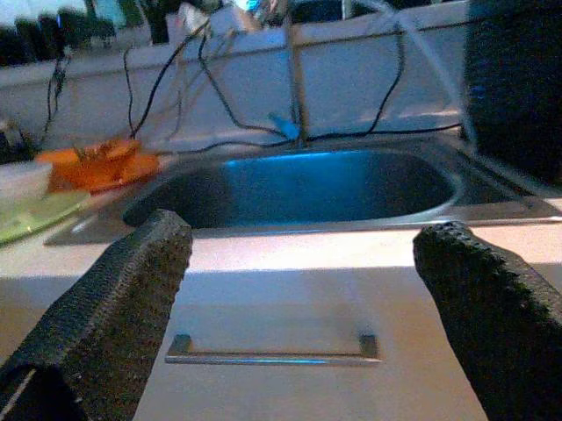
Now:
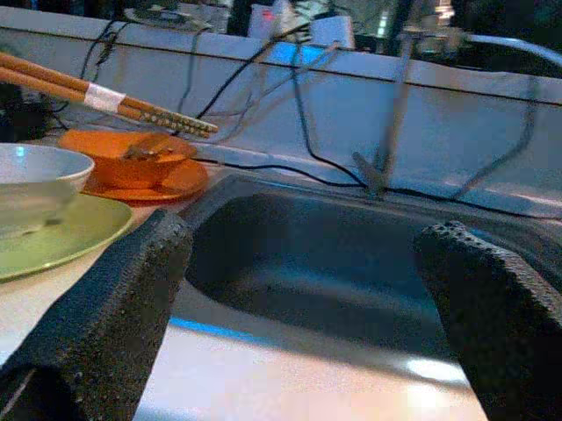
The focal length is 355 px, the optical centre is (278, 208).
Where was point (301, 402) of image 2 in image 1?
hidden
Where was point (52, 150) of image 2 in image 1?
[23, 164]
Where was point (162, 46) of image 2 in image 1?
[101, 71]
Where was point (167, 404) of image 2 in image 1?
hidden
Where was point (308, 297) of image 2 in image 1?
hidden
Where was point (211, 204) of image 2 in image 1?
[159, 181]
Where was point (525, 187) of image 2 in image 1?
[423, 105]
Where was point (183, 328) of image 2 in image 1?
hidden
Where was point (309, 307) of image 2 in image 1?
hidden
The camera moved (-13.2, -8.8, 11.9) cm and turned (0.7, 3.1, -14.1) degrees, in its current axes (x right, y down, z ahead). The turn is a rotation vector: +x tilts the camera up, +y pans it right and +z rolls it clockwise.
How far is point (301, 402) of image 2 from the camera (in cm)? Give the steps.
Match in image 1: hidden, so can't triangulate
Depth by eye ≈ 20.2 cm
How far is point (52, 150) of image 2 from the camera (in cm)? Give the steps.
Match in image 1: (23, 164)
Lens distortion: small
Corrected for the turn = (23, 164) rotated by (-0.7, -3.1, 14.1) degrees = (13, 101)
Disparity in y = 101 - 150 = -49 px
Pixels from centre = 101 - 208 = -107 px
Depth = (focal length · move down - pixels from centre · move ahead) / disparity = (355 · (-8.8) - (-107) · 11.9) / (-49) = (-3124 - (-1273.3)) / (-49) = -1850.7 / (-49) = 37.8 cm
